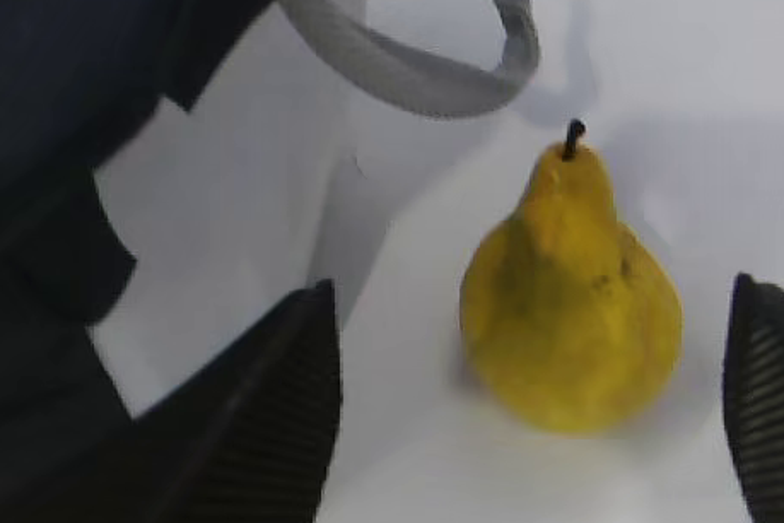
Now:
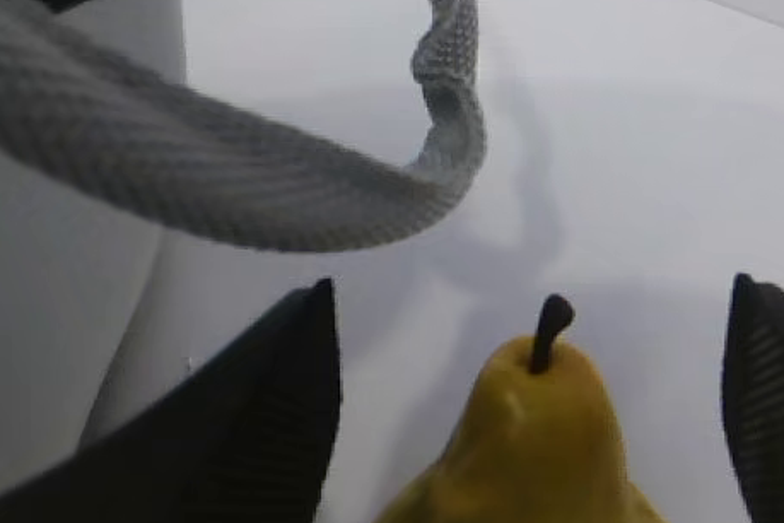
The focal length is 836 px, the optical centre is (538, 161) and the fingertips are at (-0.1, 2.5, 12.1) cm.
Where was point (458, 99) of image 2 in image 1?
[522, 23]
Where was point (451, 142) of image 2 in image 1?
[519, 51]
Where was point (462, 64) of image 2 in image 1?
out of view
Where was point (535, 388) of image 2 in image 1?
[566, 167]
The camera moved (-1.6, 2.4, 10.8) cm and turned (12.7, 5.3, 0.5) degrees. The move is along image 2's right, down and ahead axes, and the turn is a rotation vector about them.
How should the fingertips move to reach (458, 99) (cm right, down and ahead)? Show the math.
In image 1: (522, 23)
Lens distortion: small
Without the rotation = (522, 23) rotated by (-12.7, -5.3, -0.5) degrees = (444, 210)
Parallax in y = 210 − 99 = 111 px
Pixels from centre = 210 − 161 = 49 px
Depth = (focal length × move down − pixels from centre × move ahead) / parallax = (836 × 2.4 − 49 × 10.8) / 111 = (2006.4 − 529.2) / 111 = 1477.2 / 111 = 13.3 cm
Right of the camera = (x − centre x) × depth / focal length = (458 − 538) × 13.3 / 836 = -1.3 cm
Down from the camera = (y − centre y) × depth / focal length = (99 − 161) × 13.3 / 836 = -1.0 cm
From the fingertips = (right, down, depth) − fingertips = (-1.3, -1.0, 13.3) − (-0.1, 2.5, 12.1) = (-1.2, -3.5, 1.2) cm
Would closing now pinch that exact spot? no
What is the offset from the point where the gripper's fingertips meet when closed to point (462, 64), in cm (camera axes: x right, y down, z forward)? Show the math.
In image 1: out of view, so can't triangulate
Depth ≈ 15.0 cm
Right of the camera = (x − centre x) × depth / focal length = (462 − 538) × 15.0 / 836 = -1.4 cm
Down from the camera = (y − centre y) × depth / focal length = (64 − 161) × 15.0 / 836 = -1.7 cm
From the fingertips = (right, down, depth) − fingertips = (-1.4, -1.7, 15.0) − (-0.1, 2.5, 12.1) = (-1.3, -4.2, 2.9) cm
Would closing now pinch that exact spot? no
